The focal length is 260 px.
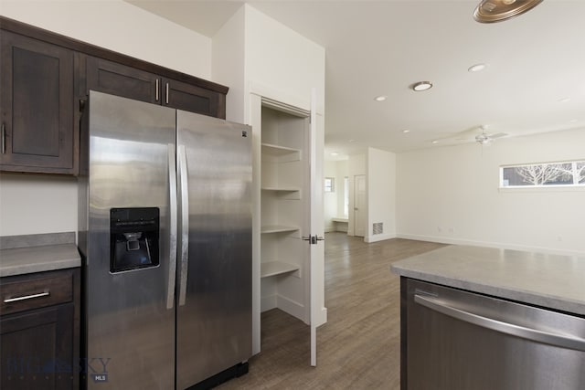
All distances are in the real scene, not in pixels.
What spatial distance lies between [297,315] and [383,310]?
3.26 ft

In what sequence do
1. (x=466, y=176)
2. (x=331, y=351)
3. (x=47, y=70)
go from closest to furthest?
(x=47, y=70), (x=331, y=351), (x=466, y=176)

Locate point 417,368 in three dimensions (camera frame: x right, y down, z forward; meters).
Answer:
(0.57, 0.79, 1.18)

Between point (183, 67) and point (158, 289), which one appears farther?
point (183, 67)

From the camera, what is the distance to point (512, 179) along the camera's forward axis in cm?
630

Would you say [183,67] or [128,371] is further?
[183,67]

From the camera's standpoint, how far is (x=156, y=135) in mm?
1454

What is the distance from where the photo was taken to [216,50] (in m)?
2.48

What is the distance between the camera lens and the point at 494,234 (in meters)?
6.48

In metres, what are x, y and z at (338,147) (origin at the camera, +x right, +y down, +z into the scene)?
(1.34, -1.38, 7.52)

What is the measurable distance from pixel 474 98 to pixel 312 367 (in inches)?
164

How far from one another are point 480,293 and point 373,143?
21.0ft

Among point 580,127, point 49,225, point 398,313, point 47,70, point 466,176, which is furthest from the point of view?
point 466,176

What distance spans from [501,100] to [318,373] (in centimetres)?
451

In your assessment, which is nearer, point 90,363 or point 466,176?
point 90,363

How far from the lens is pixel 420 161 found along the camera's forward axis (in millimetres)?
7781

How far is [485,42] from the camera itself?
2.50 meters

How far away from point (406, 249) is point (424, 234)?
1.76 meters

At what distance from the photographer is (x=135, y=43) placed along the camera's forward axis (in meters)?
2.12

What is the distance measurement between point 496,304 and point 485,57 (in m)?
2.91

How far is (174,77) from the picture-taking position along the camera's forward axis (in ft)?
6.47

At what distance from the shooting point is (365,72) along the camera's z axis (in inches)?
122

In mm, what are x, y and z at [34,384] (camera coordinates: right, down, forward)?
(-1239, 908, 1246)
